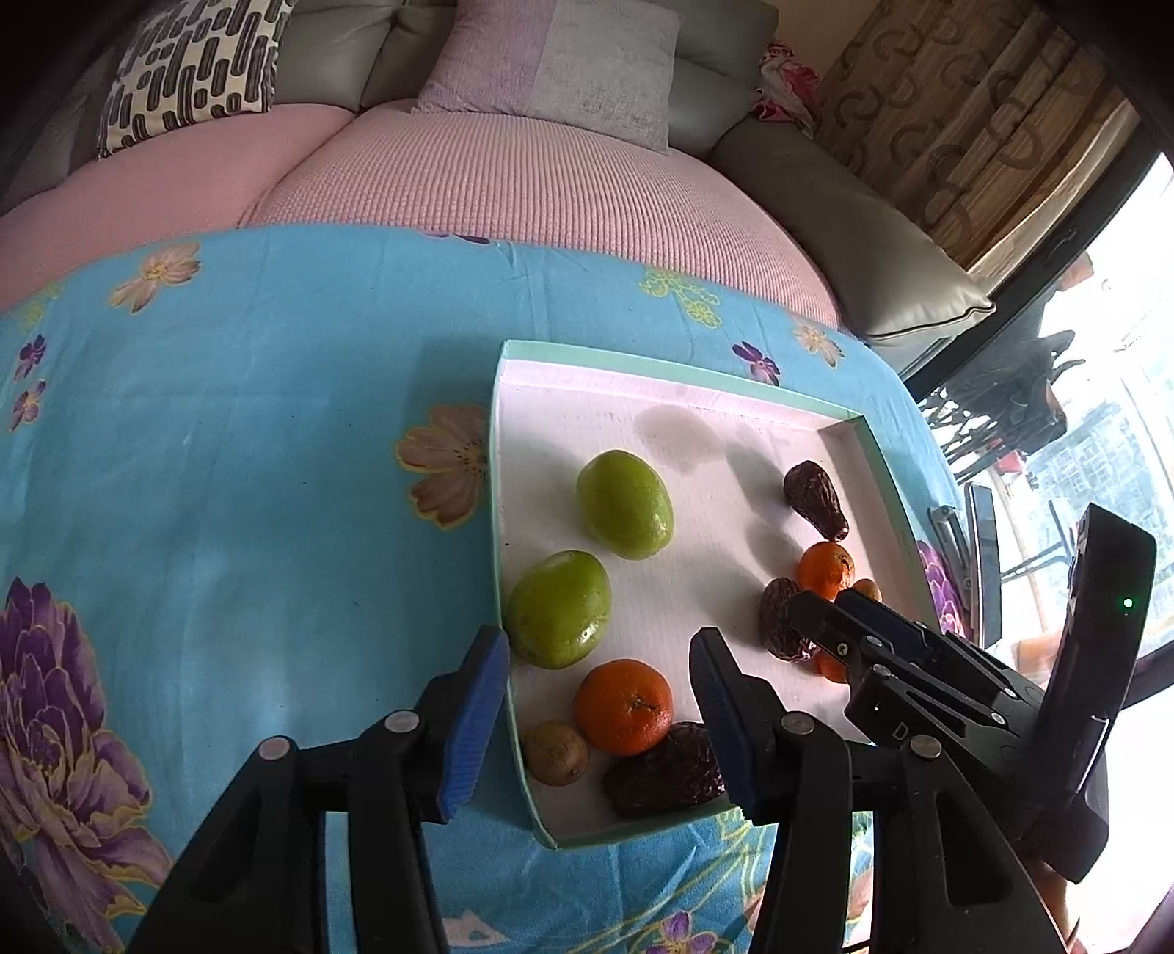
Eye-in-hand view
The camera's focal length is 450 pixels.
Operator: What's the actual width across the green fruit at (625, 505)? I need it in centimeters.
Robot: Approximately 3.8 cm
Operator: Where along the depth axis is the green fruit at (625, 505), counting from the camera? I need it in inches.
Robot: Approximately 7.5 in
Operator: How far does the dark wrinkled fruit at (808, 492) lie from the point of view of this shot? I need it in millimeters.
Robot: Approximately 251 mm
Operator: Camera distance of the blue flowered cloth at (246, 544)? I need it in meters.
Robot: Approximately 0.154 m
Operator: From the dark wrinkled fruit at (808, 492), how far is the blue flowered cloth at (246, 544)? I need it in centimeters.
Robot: Approximately 29.9 cm
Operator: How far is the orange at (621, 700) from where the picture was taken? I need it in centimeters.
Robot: Approximately 15.5 cm
